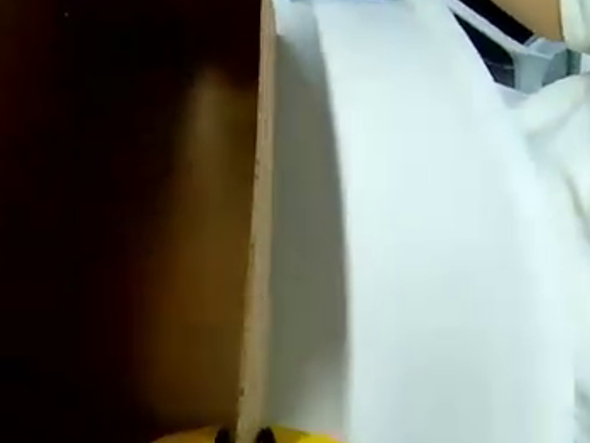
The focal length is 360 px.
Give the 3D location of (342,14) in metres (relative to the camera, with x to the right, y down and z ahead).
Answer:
(0.045, -0.171, 0.258)

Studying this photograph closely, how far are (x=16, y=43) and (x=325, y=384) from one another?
0.827 ft

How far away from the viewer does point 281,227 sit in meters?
0.177

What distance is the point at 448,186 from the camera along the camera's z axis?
0.189 m

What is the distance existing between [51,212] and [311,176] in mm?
147

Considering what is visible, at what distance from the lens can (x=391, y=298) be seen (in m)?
0.162

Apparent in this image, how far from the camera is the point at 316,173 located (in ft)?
0.626

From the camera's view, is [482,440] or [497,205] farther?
[497,205]

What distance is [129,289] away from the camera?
15.9 cm

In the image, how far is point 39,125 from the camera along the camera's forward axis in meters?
0.170

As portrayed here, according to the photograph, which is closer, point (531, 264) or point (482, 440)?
point (482, 440)

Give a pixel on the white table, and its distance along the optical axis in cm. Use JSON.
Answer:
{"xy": [415, 286], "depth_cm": 16.5}

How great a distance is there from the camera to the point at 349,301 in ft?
0.531

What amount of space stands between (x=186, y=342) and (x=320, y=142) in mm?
128

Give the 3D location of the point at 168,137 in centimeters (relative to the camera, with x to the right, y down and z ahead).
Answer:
(-7.2, -5.1, 19.6)

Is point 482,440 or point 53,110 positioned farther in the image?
point 53,110

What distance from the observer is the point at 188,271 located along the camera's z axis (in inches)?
6.51

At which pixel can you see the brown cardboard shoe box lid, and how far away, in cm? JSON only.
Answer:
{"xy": [9, 202], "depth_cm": 14.9}

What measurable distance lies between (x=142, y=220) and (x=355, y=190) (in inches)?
4.44
